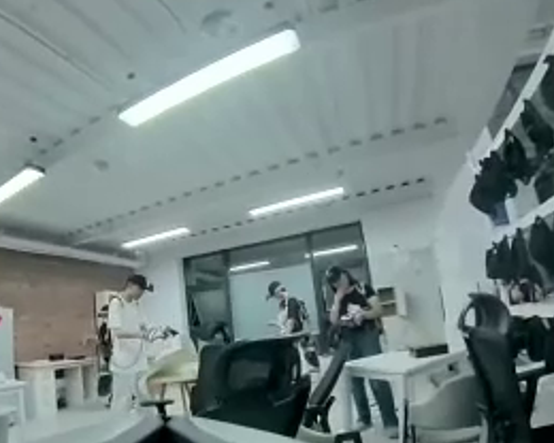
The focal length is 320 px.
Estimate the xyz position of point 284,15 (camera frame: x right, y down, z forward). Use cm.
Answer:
(10.8, -128.4, 193.2)

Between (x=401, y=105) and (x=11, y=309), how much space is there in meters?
5.123

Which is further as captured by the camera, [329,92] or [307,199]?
[307,199]

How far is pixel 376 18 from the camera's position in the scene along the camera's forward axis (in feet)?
6.044

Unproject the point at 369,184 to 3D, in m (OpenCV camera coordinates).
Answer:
(1.328, -0.535, 4.790)

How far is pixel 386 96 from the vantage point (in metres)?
2.984

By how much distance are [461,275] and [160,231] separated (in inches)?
165.94

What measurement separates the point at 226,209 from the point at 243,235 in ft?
1.424

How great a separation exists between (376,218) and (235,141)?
103.44 inches

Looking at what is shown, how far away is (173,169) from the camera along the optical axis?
3475mm

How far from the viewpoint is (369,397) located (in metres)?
3.024

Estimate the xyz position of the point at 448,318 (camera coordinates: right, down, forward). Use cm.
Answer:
(244.9, 126.6, 441.2)

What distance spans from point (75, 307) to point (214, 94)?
157.09 inches

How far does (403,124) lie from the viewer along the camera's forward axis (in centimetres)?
350.0

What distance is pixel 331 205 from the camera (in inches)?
188.86

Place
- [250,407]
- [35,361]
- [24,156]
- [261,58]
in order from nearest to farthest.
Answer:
[250,407], [261,58], [24,156], [35,361]

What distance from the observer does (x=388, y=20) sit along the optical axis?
1.855m

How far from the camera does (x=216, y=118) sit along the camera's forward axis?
2800mm

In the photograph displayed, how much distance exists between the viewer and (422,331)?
4.383 meters

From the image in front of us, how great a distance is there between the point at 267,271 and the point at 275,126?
219.2cm

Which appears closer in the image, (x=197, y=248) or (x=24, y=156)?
(x=24, y=156)

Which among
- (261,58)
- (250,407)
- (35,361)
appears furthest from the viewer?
(35,361)
